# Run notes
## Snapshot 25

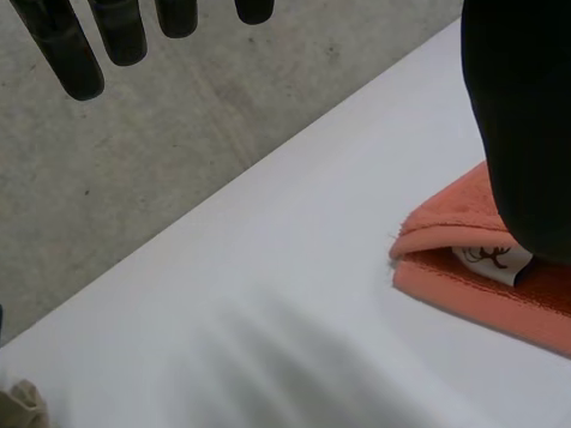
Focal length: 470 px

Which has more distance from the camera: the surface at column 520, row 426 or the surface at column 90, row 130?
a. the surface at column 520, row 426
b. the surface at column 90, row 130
b
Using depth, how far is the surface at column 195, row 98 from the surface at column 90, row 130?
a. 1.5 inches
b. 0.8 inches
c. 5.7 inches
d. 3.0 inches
c
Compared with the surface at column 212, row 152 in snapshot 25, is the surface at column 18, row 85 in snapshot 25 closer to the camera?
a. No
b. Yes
b
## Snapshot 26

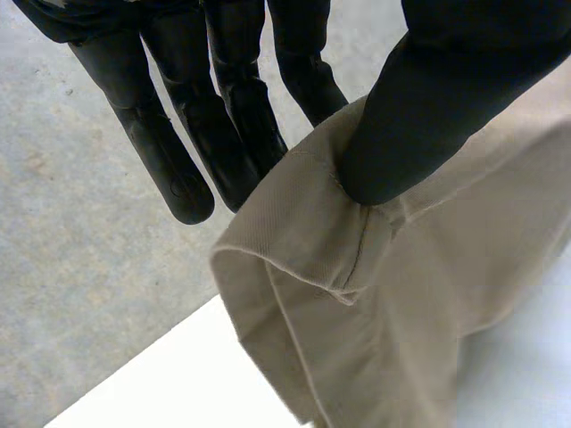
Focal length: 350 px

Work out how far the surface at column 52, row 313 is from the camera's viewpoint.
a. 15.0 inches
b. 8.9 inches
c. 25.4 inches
c
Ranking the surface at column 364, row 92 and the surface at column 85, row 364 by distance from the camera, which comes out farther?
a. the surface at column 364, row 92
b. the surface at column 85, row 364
a
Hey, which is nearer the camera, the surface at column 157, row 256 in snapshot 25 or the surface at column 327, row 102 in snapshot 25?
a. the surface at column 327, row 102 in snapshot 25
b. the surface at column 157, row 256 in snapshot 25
b
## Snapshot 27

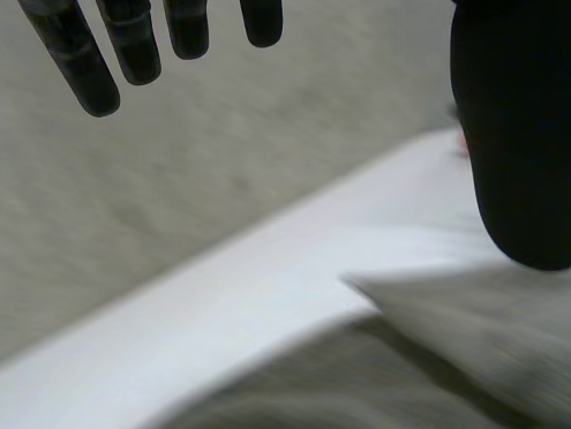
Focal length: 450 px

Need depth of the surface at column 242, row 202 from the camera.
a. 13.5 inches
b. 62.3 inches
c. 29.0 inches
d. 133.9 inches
c
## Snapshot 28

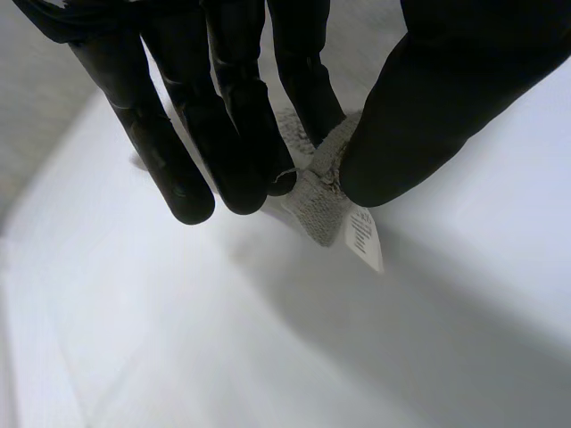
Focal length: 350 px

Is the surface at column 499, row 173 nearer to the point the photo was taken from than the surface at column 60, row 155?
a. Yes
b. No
a
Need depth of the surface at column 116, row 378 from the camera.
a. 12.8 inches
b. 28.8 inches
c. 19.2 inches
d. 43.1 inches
a
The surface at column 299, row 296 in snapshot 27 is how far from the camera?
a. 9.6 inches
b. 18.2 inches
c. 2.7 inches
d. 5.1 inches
b
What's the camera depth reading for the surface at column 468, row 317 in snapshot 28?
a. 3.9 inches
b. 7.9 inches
b
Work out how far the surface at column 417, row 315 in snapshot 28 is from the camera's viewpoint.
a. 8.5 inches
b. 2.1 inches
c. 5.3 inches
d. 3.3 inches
a
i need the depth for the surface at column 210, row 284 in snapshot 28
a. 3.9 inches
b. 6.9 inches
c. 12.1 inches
c
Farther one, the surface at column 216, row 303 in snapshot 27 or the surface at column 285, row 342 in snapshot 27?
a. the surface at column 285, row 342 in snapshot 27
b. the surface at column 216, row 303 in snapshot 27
b
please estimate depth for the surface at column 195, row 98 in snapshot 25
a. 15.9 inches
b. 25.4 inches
b
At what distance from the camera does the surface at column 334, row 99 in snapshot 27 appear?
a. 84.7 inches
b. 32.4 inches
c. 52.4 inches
b
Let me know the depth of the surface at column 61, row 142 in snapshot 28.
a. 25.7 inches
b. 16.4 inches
a
